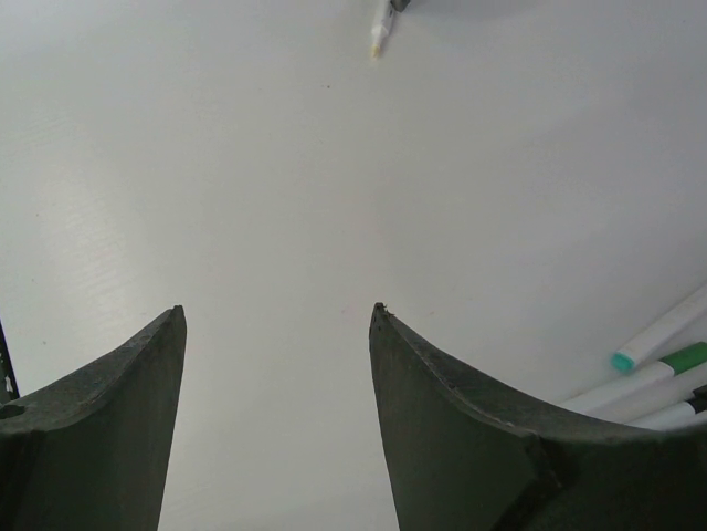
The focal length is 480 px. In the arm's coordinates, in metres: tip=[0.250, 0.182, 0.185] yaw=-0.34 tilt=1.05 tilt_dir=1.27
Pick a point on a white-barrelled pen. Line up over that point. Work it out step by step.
White-barrelled pen: pixel (384, 24)
Where the gripper would land: (297, 332)
Error right in the image ~ 0.064 m
Error up in the image ~ 0.220 m
Image right, in the arm's axes = (cos(yaw), sin(yaw)) = (cos(-0.34), sin(-0.34)) = (0.943, -0.333)
Image up, in the arm's axes = (-sin(yaw), cos(yaw)) = (0.333, 0.943)
Move = error right * image right + error up * image up = 0.064 * (0.943, -0.333) + 0.220 * (0.333, 0.943) = (0.134, 0.186) m
New position = tip + move = (0.250, 0.182) + (0.134, 0.186) = (0.384, 0.368) m
Length of the move = sqrt(0.134**2 + 0.186**2) = 0.229 m
Lined up before the move (within 0.02 m)? 0.229 >= 0.02, so no
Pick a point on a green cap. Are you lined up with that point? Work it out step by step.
Green cap: pixel (687, 358)
Where the gripper would land: (297, 332)
Error right in the image ~ 0.246 m
Error up in the image ~ -0.016 m
Image right, in the arm's axes = (cos(yaw), sin(yaw)) = (cos(-0.34), sin(-0.34)) = (0.943, -0.333)
Image up, in the arm's axes = (-sin(yaw), cos(yaw)) = (0.333, 0.943)
Move = error right * image right + error up * image up = 0.246 * (0.943, -0.333) + (-0.016) * (0.333, 0.943) = (0.227, -0.097) m
New position = tip + move = (0.250, 0.182) + (0.227, -0.097) = (0.477, 0.085) m
Length of the move = sqrt(0.227**2 + (-0.097)**2) = 0.247 m
Lined up (within 0.02 m)? 0.247 >= 0.02, so no
